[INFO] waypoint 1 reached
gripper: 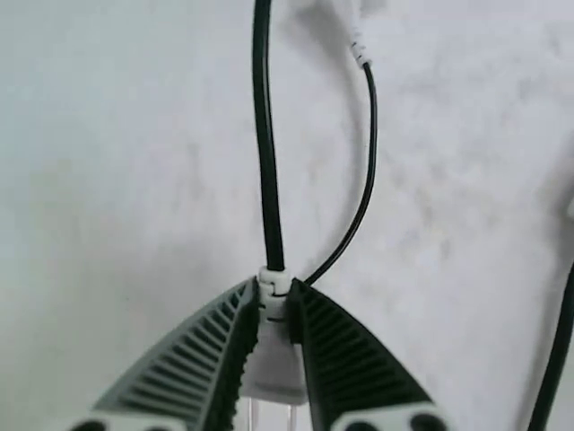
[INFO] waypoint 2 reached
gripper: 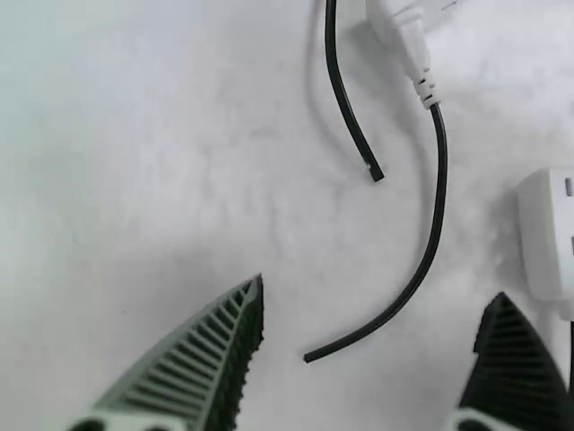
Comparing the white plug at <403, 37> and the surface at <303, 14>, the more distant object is the surface at <303, 14>.
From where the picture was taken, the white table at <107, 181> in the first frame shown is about 21.1 centimeters away.
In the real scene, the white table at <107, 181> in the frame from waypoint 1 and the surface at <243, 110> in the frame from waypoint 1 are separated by 8.0 centimeters, point to point.
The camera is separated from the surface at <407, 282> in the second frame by 16.5 centimeters.
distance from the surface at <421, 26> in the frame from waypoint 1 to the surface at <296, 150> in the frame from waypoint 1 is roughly 9.8 centimeters
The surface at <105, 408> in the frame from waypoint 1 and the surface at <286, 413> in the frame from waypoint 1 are 9.3 centimeters apart.
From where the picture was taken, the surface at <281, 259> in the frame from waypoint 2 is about 17.1 centimeters away.
